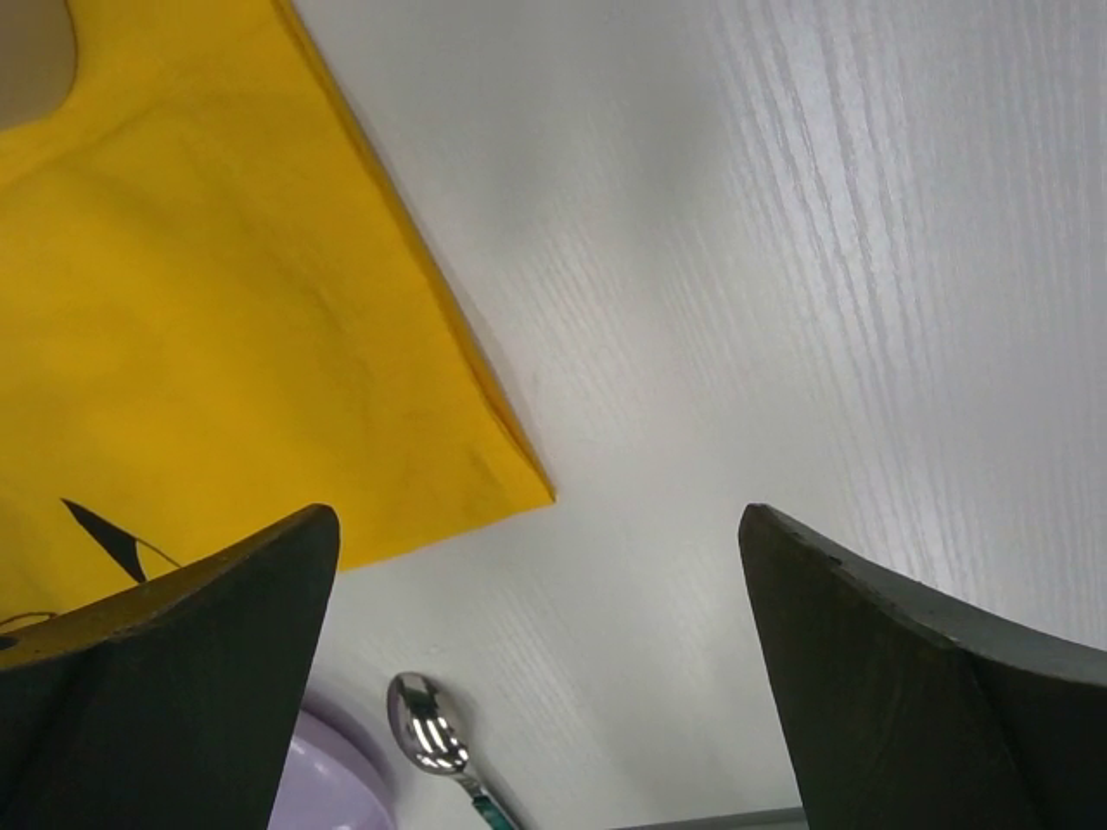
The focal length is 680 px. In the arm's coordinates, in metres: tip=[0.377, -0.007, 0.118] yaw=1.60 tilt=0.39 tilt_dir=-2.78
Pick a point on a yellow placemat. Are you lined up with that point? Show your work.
Yellow placemat: pixel (236, 346)
Where the gripper would land: (577, 339)
Offset right in the picture ≈ -0.128 m
Offset up in the picture ≈ -0.010 m
Picture right, in the arm's axes = (cos(yaw), sin(yaw)) = (cos(1.60), sin(1.60)) = (-0.029, 1.000)
Picture up, in the arm's axes = (-sin(yaw), cos(yaw)) = (-1.000, -0.029)
Move = offset right × picture right + offset up × picture up = -0.128 × (-0.029, 1.000) + (-0.010) × (-1.000, -0.029) = (0.014, -0.128) m
Target = tip + move = (0.377, -0.007) + (0.014, -0.128) = (0.391, -0.135) m
Distance to move = √(0.014² + (-0.128)²) = 0.129 m
Lined up (within 0.02 m)? 0.129 ≥ 0.02, so no
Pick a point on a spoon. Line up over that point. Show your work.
Spoon: pixel (428, 730)
Where the gripper would land: (577, 339)
Offset right in the picture ≈ -0.069 m
Offset up in the picture ≈ -0.219 m
Picture right, in the arm's axes = (cos(yaw), sin(yaw)) = (cos(1.60), sin(1.60)) = (-0.029, 1.000)
Picture up, in the arm's axes = (-sin(yaw), cos(yaw)) = (-1.000, -0.029)
Move = offset right × picture right + offset up × picture up = -0.069 × (-0.029, 1.000) + (-0.219) × (-1.000, -0.029) = (0.221, -0.063) m
Target = tip + move = (0.377, -0.007) + (0.221, -0.063) = (0.598, -0.070) m
Distance to move = √(0.221² + (-0.063)²) = 0.230 m
Lined up before the move (within 0.02 m)? 0.230 ≥ 0.02, so no
